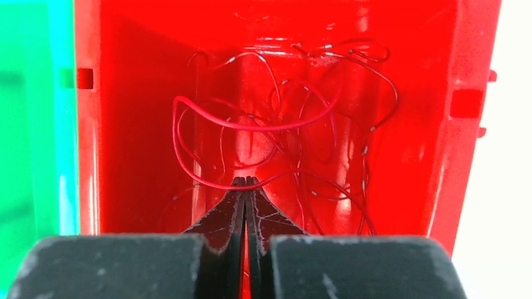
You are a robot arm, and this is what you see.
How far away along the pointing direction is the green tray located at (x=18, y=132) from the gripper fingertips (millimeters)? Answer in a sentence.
Along the tool axis, the green tray sits beyond the tool tip by 47 millimetres.
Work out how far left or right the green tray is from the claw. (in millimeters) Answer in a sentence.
The sideways correction needed to align the end effector with the green tray is 147 millimetres to the left.
